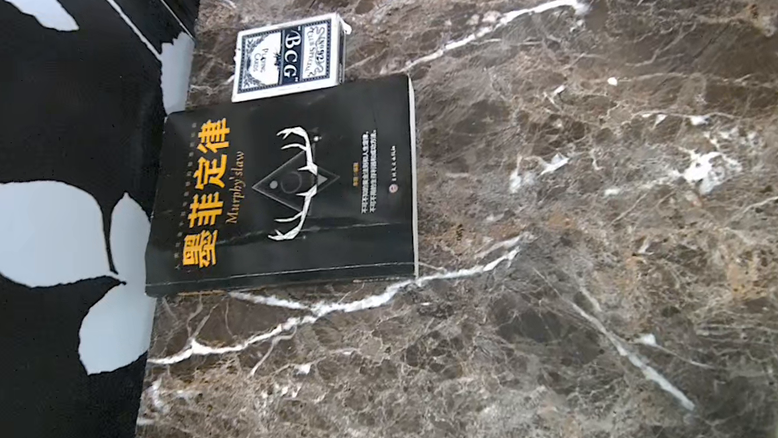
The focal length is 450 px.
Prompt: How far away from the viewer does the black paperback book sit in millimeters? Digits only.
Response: 332

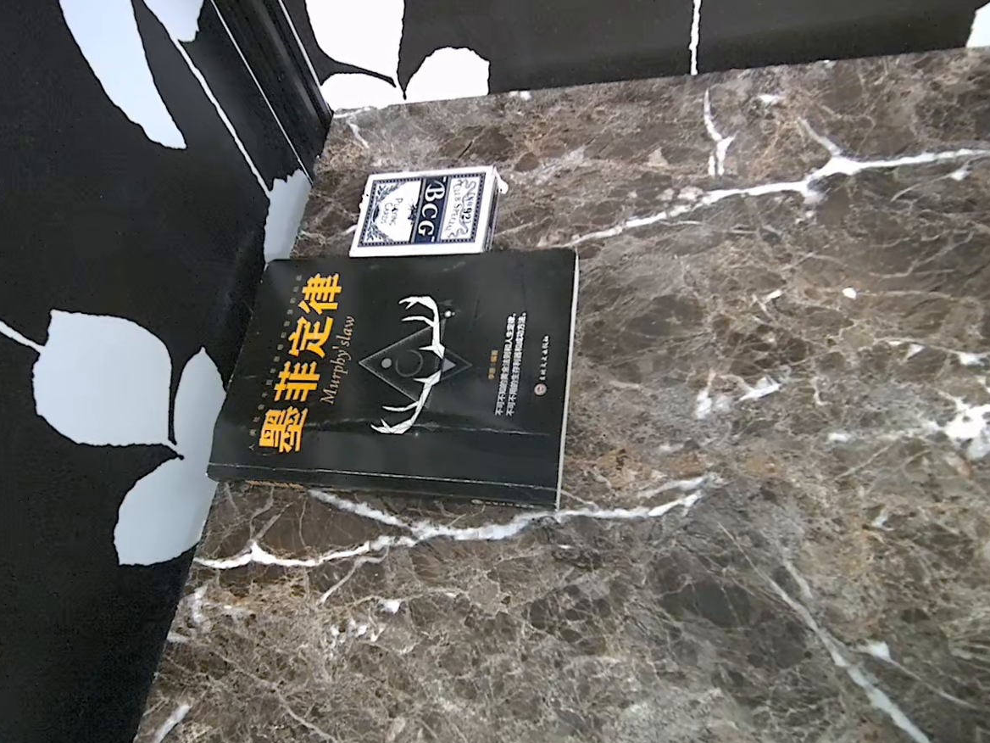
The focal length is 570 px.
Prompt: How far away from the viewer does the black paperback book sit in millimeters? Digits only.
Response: 335

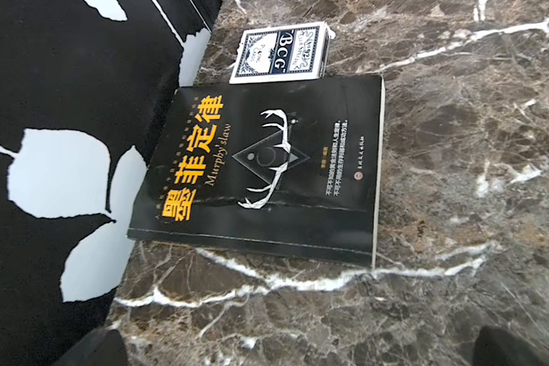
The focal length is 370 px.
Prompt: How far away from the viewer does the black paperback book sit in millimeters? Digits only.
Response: 299

